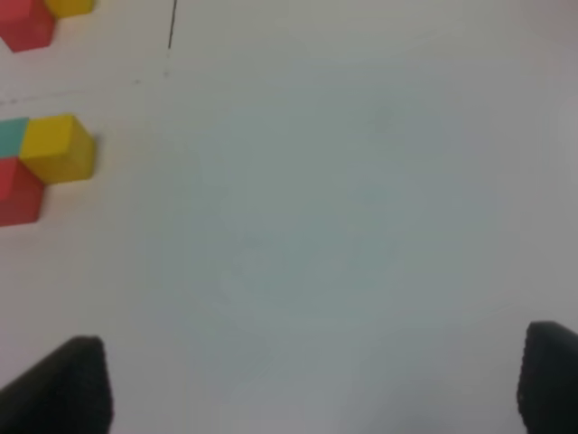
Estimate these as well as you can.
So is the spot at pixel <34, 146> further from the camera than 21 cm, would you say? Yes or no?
yes
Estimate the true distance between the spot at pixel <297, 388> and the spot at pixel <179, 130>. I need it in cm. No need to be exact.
The spot at pixel <297, 388> and the spot at pixel <179, 130> sit about 24 cm from each other.
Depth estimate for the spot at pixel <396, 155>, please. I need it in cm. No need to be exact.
Relative to the camera, the spot at pixel <396, 155> sits at a depth of 43 cm.
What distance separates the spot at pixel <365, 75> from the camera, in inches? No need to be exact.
Along the camera's viewing axis, the spot at pixel <365, 75> is 19 in out.
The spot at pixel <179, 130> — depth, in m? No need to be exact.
The spot at pixel <179, 130> has a depth from the camera of 0.47 m.
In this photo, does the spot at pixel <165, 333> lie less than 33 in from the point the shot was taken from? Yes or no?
yes
